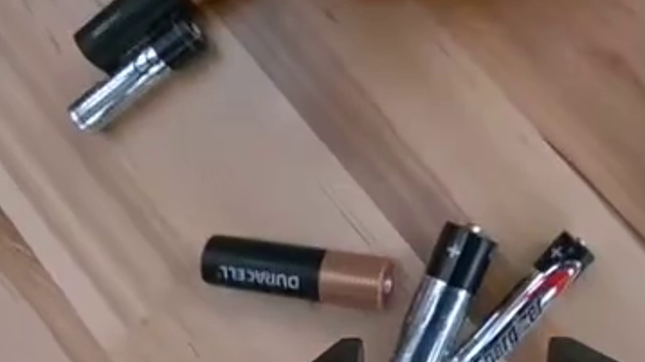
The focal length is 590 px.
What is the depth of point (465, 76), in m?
0.153
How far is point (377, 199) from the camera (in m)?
0.157
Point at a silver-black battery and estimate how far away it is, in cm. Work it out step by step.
Pixel: (463, 249)
Edge pixels: (409, 309), (458, 330)
Span in pixels = sqrt((458 - 409)**2 + (330 - 309)**2) = 53 px
Physical span ~ 1.3 cm
Distance from the camera = focal length * physical span / span in pixels = 590 * 1.3 / 53 = 14.5 cm
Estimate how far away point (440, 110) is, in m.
0.154
